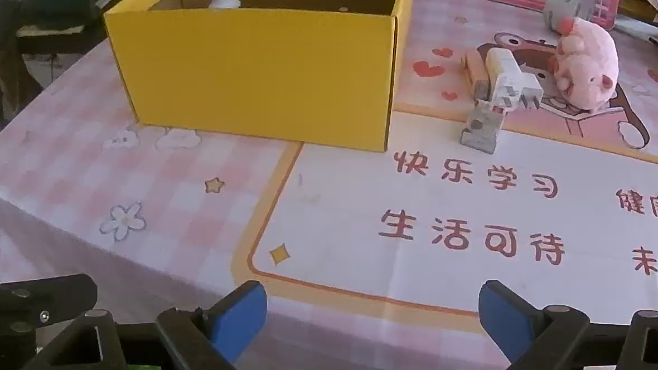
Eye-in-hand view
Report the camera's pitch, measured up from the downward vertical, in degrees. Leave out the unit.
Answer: 43
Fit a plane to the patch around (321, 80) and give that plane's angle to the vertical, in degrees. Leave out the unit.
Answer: 1
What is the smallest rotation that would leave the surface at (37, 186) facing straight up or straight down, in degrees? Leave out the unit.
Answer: 0
